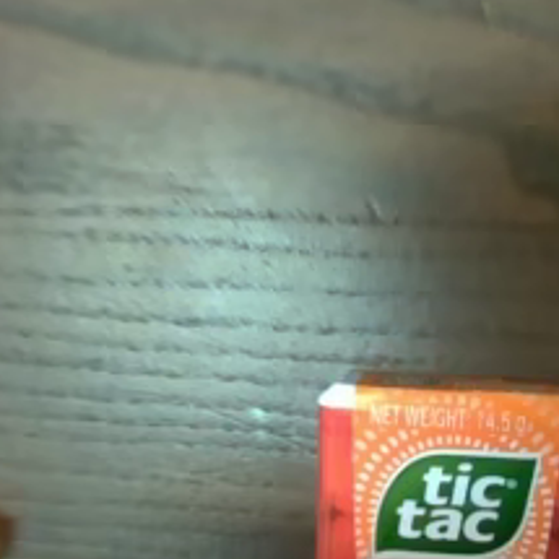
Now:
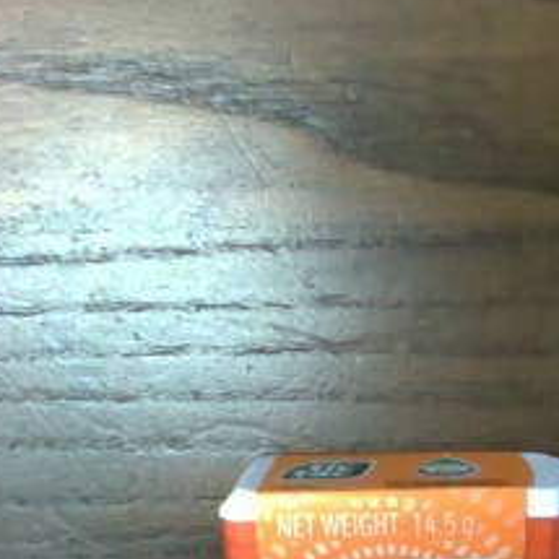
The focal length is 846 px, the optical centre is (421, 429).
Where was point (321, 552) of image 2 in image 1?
moved
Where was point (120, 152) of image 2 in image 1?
out of view
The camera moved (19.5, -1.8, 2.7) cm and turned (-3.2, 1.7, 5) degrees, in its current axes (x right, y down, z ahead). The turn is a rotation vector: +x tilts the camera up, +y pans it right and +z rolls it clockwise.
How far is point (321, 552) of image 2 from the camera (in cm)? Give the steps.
Match in image 1: it moved, so can't triangulate
Depth by eye ≈ 9.0 cm
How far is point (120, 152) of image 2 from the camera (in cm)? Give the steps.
Match in image 1: out of view, so can't triangulate
Depth by eye ≈ 9.5 cm
